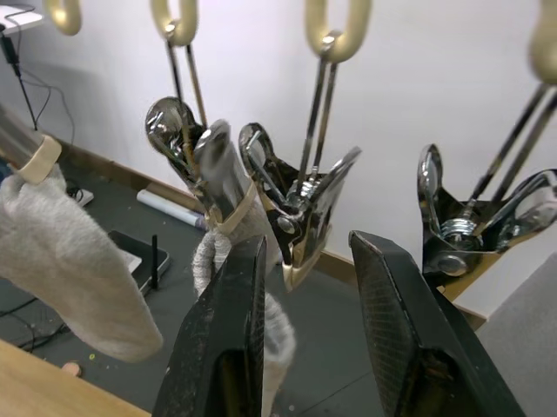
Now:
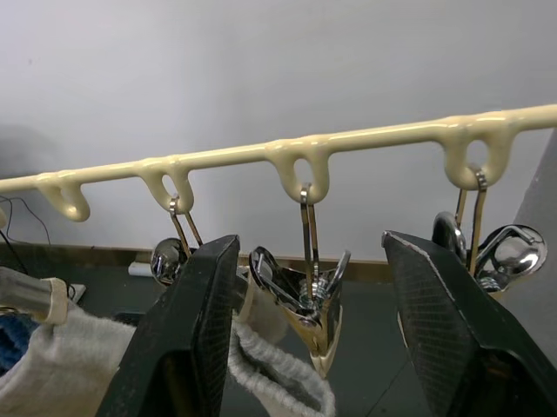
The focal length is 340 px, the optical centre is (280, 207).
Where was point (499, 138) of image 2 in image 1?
moved
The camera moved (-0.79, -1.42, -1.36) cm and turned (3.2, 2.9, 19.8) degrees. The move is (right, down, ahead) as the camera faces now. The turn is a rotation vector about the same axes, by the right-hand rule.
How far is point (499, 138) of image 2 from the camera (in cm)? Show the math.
Match in image 1: it moved, so can't triangulate
Estimated depth ≈ 11.8 cm
